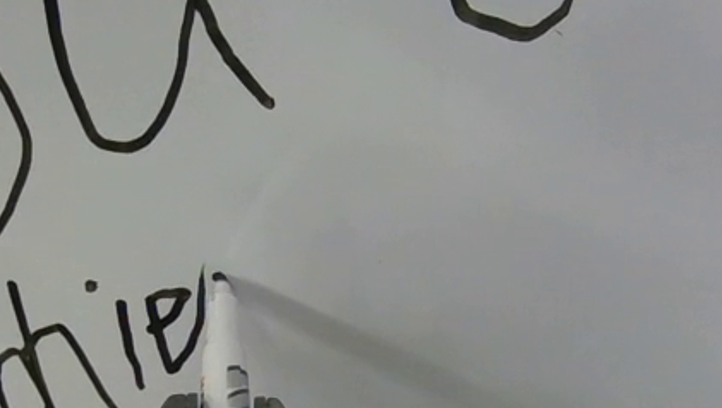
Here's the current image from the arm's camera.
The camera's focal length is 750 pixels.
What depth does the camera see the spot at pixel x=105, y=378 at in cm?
approx. 20.7 centimetres
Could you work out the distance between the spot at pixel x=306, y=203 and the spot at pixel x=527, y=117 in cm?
approx. 5.2 centimetres
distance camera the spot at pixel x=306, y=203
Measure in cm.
approx. 18.0 centimetres
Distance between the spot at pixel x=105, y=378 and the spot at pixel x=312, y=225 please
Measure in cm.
approx. 8.1 centimetres
